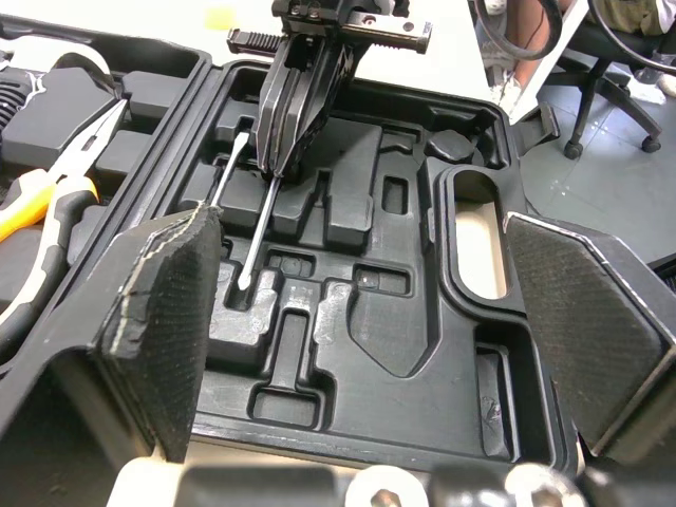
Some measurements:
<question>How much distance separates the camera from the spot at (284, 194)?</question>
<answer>The depth is 223 millimetres.</answer>
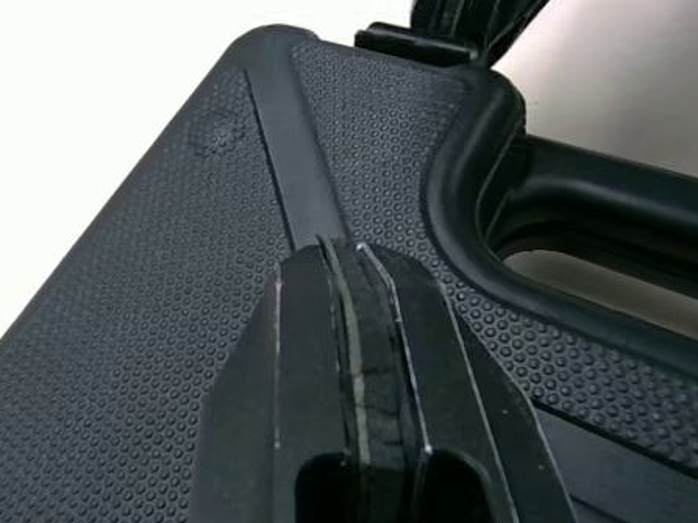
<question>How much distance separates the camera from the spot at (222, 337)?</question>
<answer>The depth is 102 millimetres.</answer>
